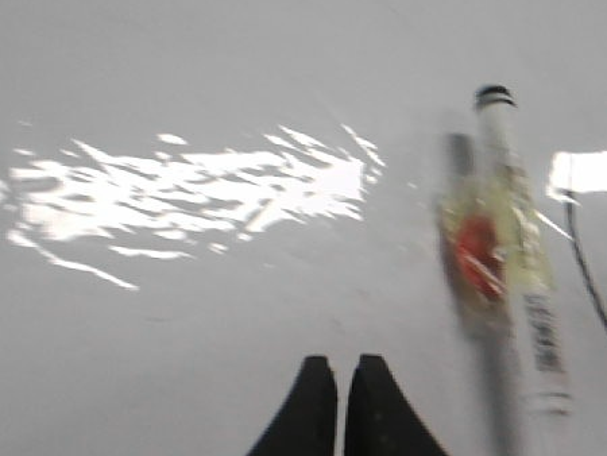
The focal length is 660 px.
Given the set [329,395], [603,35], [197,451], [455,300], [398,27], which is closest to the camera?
[329,395]

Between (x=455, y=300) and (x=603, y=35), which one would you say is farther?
(x=603, y=35)

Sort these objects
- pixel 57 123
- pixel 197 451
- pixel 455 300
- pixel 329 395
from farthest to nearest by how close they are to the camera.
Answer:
pixel 455 300, pixel 57 123, pixel 197 451, pixel 329 395

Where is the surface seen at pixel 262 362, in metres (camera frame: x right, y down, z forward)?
(-0.013, 0.042, 0.208)

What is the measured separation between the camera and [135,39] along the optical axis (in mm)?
233

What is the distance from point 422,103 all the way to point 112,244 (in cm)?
13.6

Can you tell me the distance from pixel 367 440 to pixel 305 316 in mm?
133

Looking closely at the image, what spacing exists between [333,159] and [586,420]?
0.431 ft

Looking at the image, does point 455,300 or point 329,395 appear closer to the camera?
point 329,395

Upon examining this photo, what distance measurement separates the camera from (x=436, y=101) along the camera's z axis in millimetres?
271

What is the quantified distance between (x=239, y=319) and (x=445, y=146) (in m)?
0.112

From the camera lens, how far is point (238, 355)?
0.207 meters

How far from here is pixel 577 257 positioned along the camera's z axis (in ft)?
0.874

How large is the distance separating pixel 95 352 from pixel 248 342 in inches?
1.75

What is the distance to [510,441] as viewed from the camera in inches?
8.88

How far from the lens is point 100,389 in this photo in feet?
0.627

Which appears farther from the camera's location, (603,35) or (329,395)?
(603,35)

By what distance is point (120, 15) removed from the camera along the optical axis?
9.21 inches

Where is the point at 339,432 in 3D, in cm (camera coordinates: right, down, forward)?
(0.5, 3.0, 9.8)

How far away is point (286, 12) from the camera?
0.852ft

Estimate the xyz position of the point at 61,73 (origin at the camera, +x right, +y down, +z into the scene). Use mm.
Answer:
(-77, -50, 220)

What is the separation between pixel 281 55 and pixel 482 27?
10.3 centimetres

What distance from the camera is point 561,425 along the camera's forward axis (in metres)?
0.201
